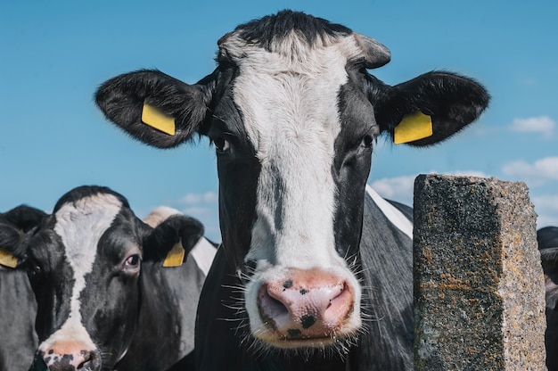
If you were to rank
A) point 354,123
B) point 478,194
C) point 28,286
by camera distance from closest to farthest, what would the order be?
point 478,194, point 354,123, point 28,286

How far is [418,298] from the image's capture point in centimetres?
299

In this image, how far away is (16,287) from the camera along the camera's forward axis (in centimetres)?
934

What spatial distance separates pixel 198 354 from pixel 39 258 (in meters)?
2.14

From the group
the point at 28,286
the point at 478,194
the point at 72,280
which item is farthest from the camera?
the point at 28,286

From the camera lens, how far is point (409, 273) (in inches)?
203

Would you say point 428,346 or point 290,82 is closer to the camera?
point 428,346

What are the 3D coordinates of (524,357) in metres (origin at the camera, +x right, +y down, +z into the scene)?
(0.90, 0.63, 2.96)

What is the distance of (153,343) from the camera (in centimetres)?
772

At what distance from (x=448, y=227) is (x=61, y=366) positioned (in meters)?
3.99

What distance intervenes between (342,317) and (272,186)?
75 cm

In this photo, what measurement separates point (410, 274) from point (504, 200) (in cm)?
231

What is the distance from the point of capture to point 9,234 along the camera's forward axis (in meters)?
7.55

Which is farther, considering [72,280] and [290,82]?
[72,280]

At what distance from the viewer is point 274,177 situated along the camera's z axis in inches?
149

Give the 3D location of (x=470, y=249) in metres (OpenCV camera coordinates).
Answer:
(0.69, 0.23, 2.92)

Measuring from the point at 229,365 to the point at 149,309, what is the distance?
10.3 ft

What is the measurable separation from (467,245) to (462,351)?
0.38 metres

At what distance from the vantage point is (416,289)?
9.87 feet

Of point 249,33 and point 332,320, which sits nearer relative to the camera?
point 332,320

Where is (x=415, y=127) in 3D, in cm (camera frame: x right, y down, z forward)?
(78, -33, 461)

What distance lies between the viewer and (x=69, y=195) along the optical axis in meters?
7.63

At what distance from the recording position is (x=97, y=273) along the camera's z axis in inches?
268
